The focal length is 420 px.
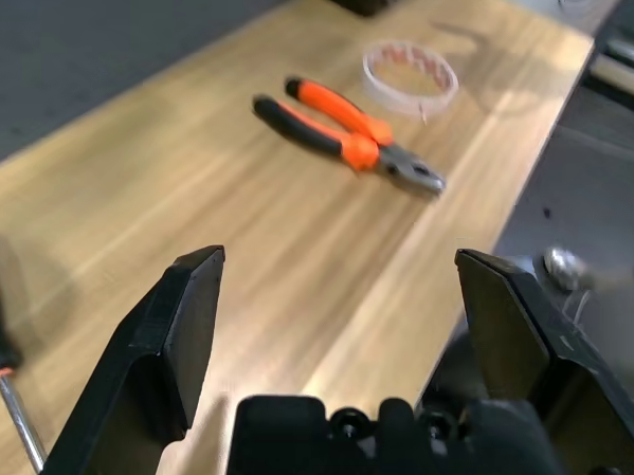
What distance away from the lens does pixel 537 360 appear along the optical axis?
0.265 ft

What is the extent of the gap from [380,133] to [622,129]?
153.1cm

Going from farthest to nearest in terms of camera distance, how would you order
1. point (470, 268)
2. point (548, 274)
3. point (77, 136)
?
point (548, 274) → point (77, 136) → point (470, 268)

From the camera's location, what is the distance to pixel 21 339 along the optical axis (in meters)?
0.202

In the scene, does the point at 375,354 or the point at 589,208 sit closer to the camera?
the point at 375,354

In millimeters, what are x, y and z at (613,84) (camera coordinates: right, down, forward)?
(1139, -591, 1612)

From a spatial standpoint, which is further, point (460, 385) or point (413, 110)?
point (460, 385)

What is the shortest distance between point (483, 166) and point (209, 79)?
0.231 meters

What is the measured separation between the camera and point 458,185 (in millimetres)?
314

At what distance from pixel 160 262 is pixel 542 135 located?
336 mm

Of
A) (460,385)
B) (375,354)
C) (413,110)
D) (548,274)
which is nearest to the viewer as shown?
(375,354)

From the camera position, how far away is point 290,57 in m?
0.373

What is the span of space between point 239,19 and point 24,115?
0.664 ft

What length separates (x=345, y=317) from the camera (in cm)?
23.4

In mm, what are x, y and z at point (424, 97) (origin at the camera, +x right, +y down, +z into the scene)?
(95, -124, 371)

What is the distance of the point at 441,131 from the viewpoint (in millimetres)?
349

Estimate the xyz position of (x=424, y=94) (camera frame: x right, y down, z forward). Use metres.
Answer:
(0.097, -0.128, 0.376)

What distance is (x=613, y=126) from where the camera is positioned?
143.3cm

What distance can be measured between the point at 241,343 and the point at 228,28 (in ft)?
0.933

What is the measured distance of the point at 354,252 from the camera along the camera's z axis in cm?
26.3

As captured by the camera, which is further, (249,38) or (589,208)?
(589,208)

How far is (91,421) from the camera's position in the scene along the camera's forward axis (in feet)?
0.219

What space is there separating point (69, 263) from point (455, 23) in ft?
1.474
